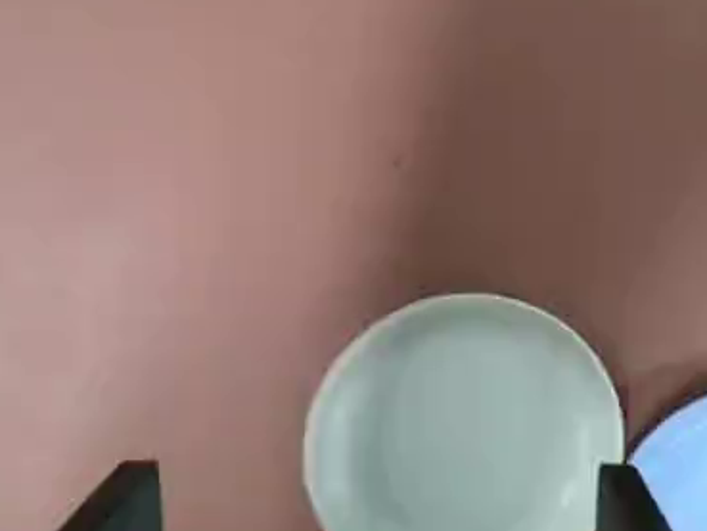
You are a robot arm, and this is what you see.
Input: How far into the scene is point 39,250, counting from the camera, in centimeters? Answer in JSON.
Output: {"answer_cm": 47.5}
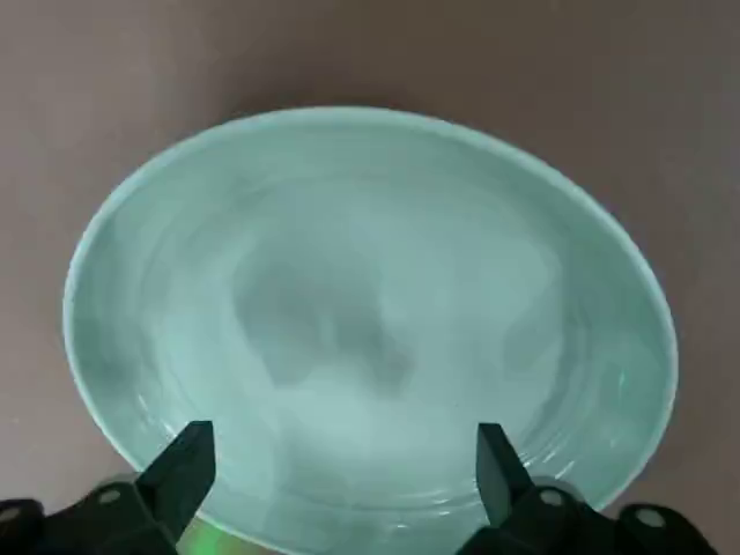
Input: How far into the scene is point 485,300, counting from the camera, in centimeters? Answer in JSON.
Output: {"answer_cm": 14.6}
